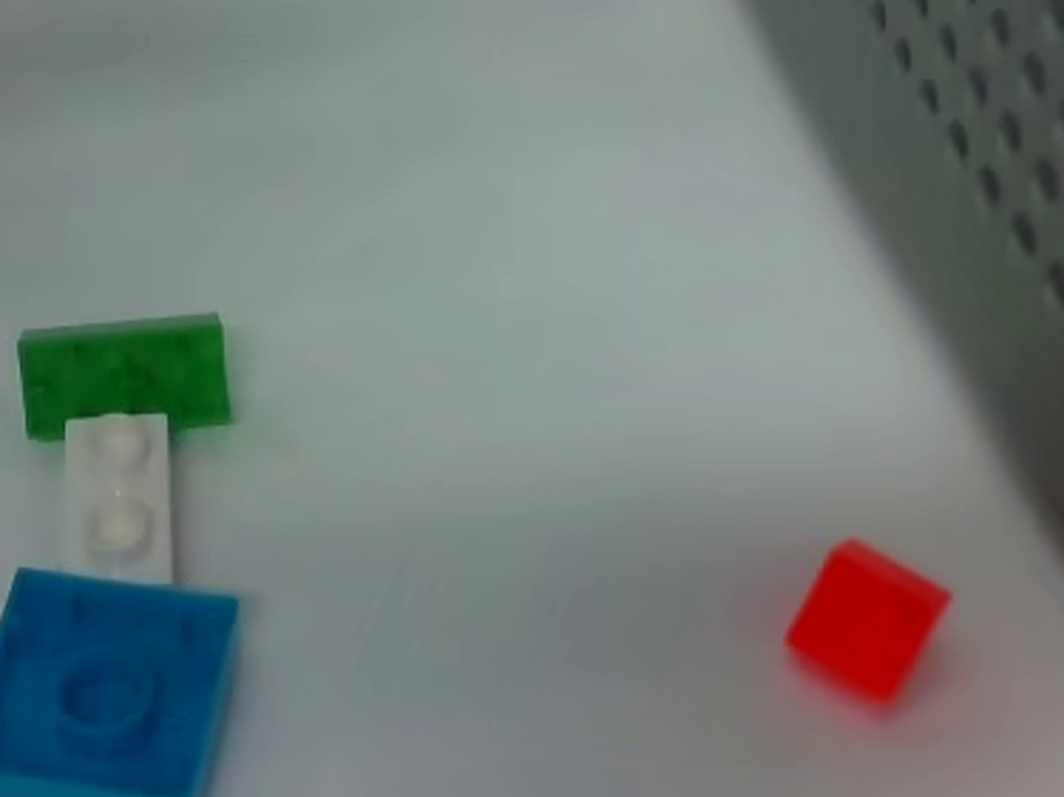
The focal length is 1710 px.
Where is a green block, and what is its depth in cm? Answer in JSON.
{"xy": [137, 364], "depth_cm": 26.4}
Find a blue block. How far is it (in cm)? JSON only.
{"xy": [97, 704], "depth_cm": 22.5}
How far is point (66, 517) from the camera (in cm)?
25.6
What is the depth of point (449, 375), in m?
0.278
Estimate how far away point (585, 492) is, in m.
0.261
